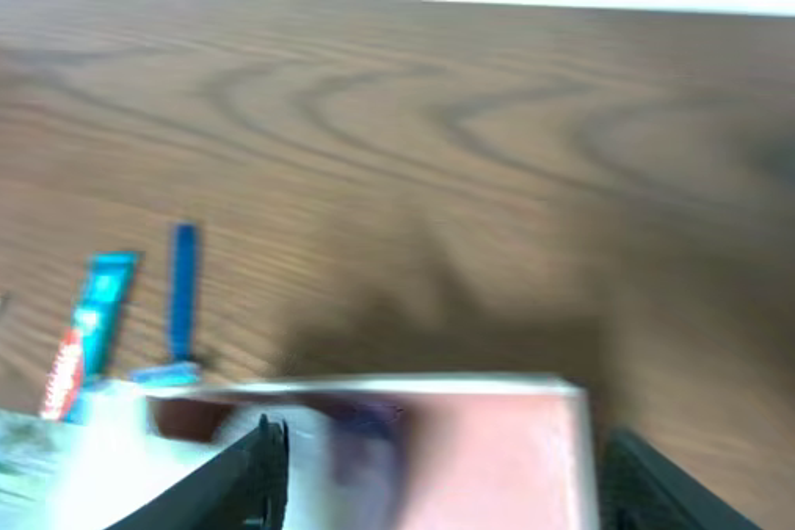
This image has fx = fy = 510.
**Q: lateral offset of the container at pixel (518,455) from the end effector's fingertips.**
3.9 cm to the right.

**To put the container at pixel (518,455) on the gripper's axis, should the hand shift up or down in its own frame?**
Down.

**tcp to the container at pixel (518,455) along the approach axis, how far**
13.1 cm.

